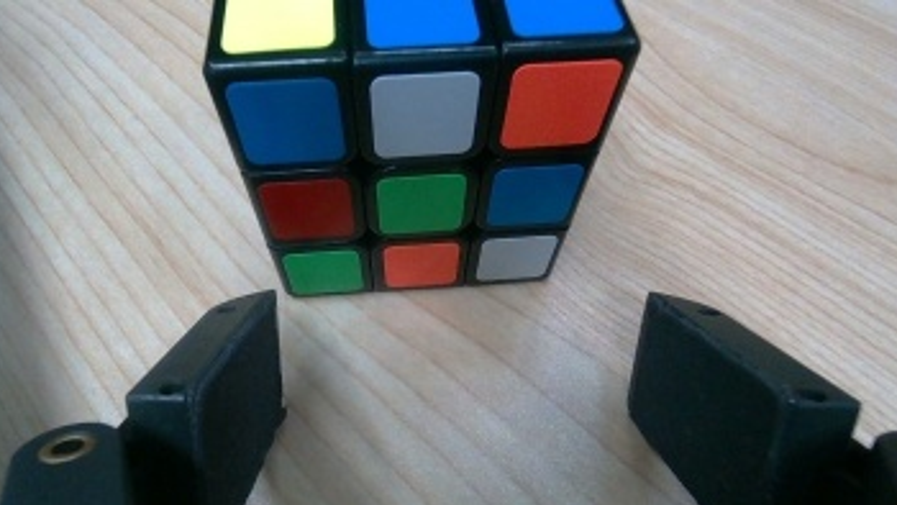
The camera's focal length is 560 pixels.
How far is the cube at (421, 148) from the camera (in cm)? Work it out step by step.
Real size ≈ 5.1 cm
Endpoints: (234, 148), (598, 148)
Apparent size = 598 - 234 = 364 px
Depth = focal length × real size / apparent size = 560 × 5.1 / 364 = 7.8 cm
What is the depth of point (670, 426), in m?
0.082
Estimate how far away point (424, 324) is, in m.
0.113
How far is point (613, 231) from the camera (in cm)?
12.4
